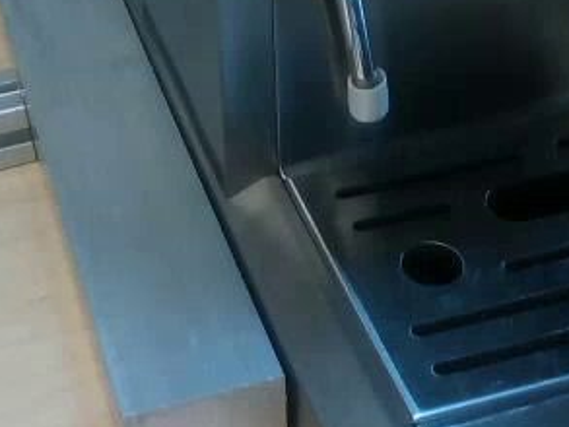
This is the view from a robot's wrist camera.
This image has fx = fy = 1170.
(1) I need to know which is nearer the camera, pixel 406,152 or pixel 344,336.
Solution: pixel 344,336
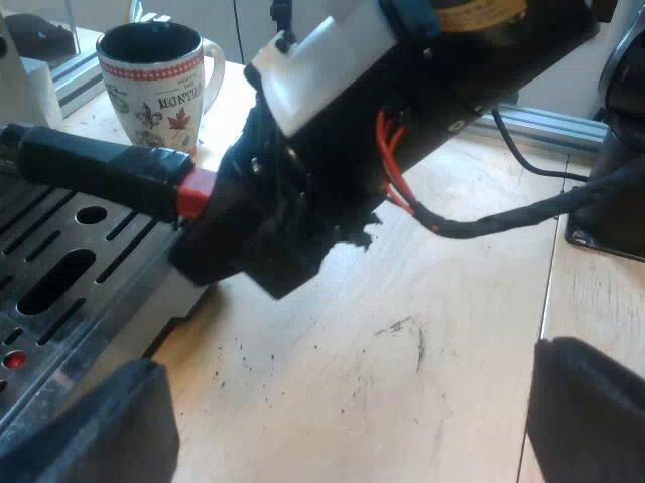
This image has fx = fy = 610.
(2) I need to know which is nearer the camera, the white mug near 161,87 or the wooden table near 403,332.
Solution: the wooden table
